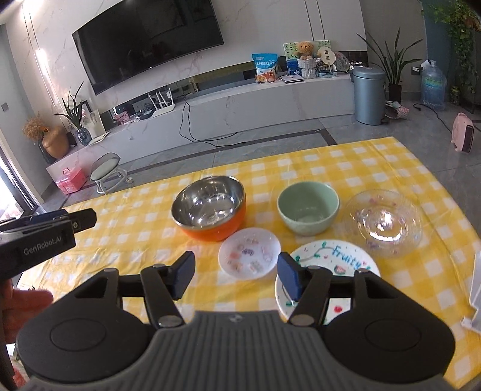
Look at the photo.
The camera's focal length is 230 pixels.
Input: will need to grip the steel-lined orange bowl located at (210, 207), how wide is it
Use centimeters.
Output: 12.6cm
